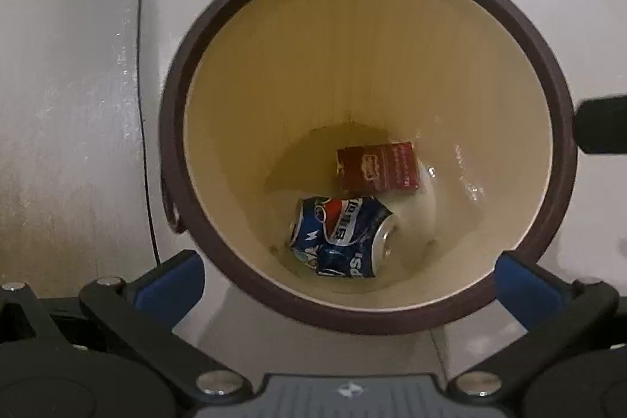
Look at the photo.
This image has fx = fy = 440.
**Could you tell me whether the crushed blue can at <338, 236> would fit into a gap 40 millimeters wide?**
No

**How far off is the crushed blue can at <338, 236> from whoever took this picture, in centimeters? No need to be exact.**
41 centimeters

